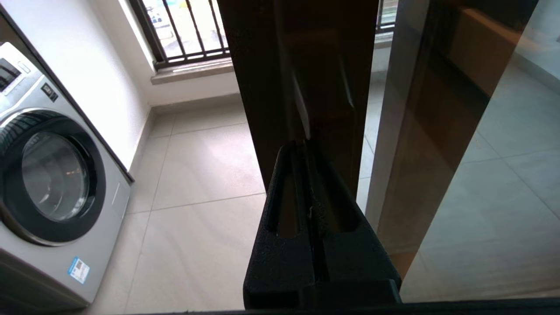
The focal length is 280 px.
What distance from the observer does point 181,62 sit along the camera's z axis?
1.874m

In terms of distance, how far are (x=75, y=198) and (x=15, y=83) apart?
17.38 inches

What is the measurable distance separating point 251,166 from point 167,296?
0.651m

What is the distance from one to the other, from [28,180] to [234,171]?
0.760 metres

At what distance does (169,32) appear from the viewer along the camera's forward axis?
69.73 inches

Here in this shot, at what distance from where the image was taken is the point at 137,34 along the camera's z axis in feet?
5.441

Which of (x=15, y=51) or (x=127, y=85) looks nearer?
(x=15, y=51)

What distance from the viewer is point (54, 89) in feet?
3.595

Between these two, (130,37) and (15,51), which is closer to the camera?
(15,51)

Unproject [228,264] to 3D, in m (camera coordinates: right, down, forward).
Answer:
(-0.198, 0.424, 1.091)

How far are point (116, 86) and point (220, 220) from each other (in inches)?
40.51

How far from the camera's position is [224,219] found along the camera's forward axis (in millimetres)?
1216

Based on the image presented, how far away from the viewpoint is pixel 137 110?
1767mm

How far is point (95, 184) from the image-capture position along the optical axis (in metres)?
1.224

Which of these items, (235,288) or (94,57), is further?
(94,57)

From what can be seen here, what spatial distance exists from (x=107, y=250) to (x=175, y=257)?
0.338 m

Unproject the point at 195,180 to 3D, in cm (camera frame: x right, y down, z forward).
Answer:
(-40.8, 12.0, 137.4)

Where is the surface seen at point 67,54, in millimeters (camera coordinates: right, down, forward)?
(-940, -446, 1249)

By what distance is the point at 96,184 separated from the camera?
1.229 m

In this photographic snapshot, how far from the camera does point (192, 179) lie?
1.380 meters

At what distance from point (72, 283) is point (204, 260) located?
0.479 metres
